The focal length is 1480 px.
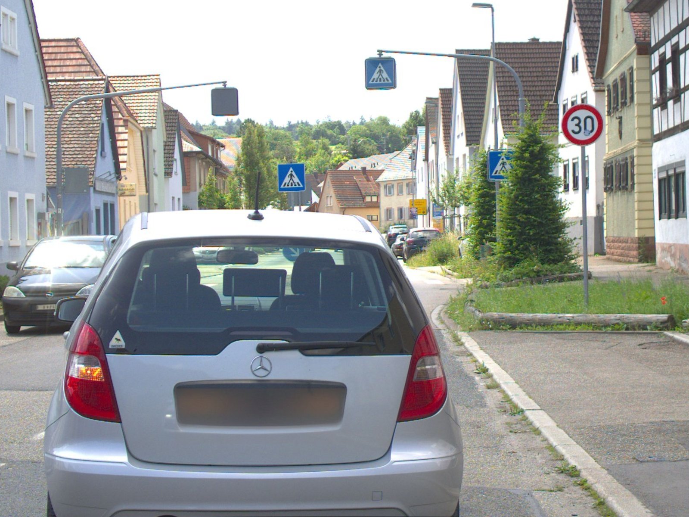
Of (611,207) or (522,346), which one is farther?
(611,207)

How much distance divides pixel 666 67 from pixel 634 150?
7.13m

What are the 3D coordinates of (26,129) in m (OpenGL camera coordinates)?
(-8.72, 3.50, -40.39)

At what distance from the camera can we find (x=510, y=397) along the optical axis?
13.4 m

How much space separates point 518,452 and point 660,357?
6209mm

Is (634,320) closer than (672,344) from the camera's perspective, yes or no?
No

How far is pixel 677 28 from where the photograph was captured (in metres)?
38.1

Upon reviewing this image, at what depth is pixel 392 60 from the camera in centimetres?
3941

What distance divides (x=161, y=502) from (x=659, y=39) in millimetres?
39445

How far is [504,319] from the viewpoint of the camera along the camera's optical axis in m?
20.9

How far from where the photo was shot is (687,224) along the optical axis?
122ft

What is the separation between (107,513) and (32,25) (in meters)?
36.8

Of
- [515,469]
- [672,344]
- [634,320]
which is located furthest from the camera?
[634,320]

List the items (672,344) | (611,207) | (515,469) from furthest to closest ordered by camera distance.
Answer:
(611,207), (672,344), (515,469)

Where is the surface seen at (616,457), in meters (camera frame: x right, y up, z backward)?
(1.77, -1.29, -9.67)

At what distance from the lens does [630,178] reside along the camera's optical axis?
1885 inches

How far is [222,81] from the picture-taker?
44.9 metres

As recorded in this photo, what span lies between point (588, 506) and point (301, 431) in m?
2.99

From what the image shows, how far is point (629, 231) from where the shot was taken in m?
48.5

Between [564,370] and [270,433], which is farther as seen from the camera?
[564,370]

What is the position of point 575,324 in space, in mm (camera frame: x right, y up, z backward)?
(3143, -896, -20106)

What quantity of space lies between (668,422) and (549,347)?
6.90 meters

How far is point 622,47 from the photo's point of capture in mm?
50379
